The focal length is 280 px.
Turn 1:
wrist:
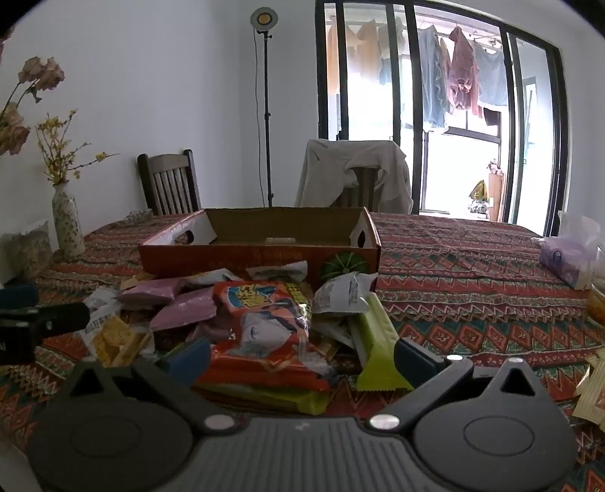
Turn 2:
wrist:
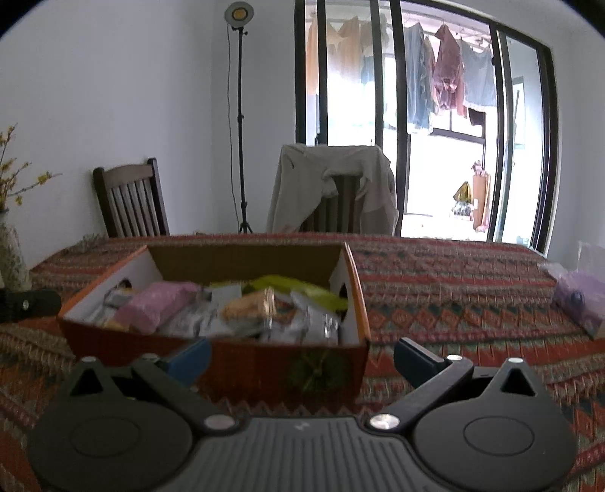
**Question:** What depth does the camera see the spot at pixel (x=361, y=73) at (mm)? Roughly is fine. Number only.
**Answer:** 1815

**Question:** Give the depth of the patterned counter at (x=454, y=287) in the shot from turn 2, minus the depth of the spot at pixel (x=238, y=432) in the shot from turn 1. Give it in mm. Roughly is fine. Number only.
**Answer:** 371

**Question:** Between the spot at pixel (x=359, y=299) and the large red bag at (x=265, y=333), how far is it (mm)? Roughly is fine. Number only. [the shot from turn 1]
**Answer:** 99

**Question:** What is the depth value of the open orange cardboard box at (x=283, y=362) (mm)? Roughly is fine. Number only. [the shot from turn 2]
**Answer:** 211

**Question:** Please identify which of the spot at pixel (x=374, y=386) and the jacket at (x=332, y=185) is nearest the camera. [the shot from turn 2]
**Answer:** spot at pixel (x=374, y=386)

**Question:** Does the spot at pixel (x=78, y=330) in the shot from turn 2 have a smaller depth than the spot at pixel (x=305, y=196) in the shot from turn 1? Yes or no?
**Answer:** yes

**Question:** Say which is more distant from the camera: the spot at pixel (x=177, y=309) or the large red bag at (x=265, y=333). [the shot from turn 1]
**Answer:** spot at pixel (x=177, y=309)

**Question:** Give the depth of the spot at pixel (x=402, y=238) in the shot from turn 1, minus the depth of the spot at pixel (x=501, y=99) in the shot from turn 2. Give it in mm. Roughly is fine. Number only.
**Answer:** -942

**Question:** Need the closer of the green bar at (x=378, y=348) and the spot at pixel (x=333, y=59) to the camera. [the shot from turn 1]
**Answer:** green bar at (x=378, y=348)

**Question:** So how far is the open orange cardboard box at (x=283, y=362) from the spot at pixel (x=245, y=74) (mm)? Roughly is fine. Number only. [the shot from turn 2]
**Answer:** 2004

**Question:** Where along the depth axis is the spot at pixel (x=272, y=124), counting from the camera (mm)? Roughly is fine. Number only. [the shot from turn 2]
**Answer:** 1734

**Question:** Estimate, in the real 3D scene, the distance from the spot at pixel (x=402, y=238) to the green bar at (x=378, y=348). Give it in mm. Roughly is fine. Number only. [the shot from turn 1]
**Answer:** 405

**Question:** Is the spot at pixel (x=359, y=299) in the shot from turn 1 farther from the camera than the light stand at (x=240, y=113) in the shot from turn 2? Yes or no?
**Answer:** no

